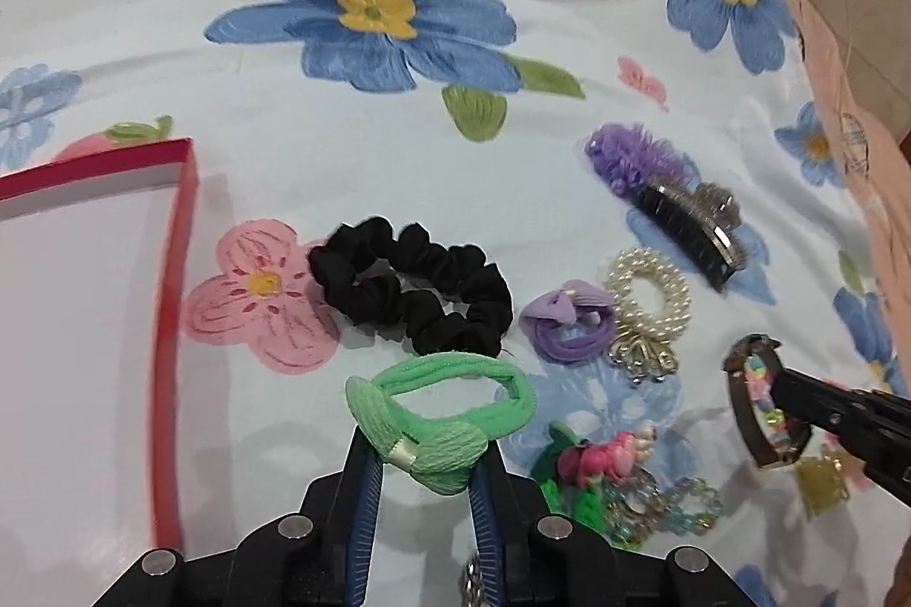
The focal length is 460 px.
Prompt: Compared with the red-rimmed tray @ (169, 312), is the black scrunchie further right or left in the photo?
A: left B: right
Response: B: right

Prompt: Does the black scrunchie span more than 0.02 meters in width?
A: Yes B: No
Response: A: Yes

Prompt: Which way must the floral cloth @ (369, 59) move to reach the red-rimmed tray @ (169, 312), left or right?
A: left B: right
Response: A: left

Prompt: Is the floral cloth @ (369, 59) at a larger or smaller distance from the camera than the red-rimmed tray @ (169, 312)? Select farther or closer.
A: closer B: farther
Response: B: farther

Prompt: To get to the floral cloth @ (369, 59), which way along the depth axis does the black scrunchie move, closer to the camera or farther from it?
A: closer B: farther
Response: B: farther

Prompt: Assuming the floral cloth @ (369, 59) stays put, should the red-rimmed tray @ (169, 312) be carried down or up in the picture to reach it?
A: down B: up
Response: B: up

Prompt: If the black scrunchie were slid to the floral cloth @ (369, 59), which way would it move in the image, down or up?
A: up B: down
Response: A: up

